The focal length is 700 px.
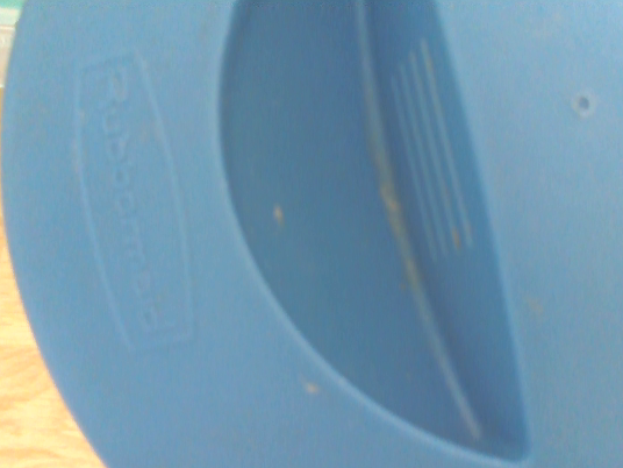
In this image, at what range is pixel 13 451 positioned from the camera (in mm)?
302

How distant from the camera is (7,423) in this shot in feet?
1.00

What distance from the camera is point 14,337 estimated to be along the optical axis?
311 millimetres

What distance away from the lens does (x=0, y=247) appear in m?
0.32

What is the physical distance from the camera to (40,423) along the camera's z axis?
1.004ft

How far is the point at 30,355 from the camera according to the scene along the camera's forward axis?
31.0cm
